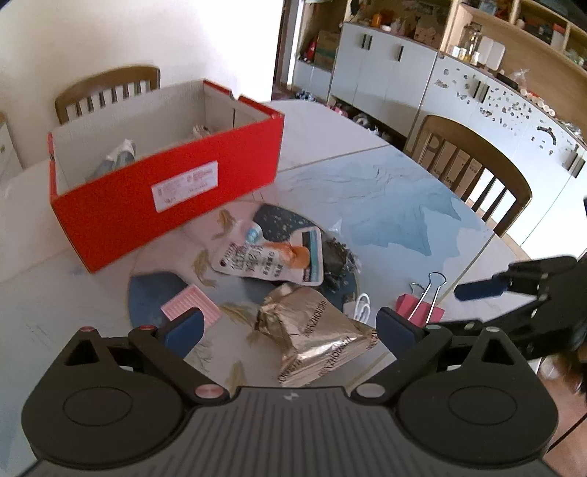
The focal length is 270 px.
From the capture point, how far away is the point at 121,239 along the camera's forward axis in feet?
0.844

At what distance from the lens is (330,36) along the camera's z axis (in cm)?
208.5

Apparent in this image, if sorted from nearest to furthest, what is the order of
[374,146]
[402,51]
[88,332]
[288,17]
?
[88,332], [374,146], [402,51], [288,17]

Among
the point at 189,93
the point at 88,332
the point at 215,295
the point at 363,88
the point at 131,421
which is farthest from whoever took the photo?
the point at 363,88

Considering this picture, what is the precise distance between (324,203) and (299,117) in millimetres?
301

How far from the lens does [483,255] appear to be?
0.359m

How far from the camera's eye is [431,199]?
0.433 m

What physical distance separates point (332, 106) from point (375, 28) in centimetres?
92.8

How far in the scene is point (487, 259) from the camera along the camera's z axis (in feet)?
1.164

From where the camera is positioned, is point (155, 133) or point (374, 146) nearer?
point (155, 133)

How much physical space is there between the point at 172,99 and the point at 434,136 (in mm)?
811

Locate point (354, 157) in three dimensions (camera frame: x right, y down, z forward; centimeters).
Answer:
(11.7, -16.0, 48.0)

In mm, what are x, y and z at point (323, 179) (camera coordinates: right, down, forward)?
(50, -101, 416)

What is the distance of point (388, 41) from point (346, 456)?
97.49 inches

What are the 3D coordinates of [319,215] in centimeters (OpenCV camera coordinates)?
(3.9, -3.9, 36.1)

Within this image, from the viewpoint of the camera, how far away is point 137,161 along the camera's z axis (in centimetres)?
21.3

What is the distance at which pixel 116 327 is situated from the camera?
0.219m

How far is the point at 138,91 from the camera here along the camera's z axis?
870 millimetres

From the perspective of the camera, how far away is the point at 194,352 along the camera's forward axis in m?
0.221

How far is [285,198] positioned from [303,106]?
1.238 ft

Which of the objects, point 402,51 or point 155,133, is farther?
point 402,51

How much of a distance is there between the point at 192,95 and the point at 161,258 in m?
0.298

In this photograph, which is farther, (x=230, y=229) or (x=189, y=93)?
(x=189, y=93)
